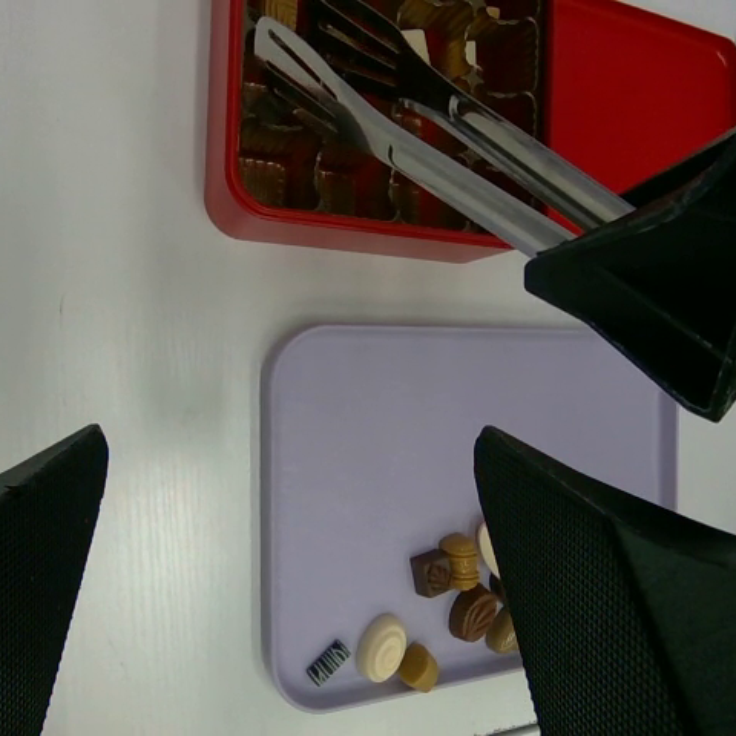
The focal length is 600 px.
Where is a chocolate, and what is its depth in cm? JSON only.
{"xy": [474, 609], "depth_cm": 36.8}
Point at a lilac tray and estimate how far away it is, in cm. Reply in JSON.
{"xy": [374, 413], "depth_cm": 36.0}
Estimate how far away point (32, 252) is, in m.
0.297
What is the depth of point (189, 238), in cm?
32.3
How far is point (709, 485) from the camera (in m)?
0.458
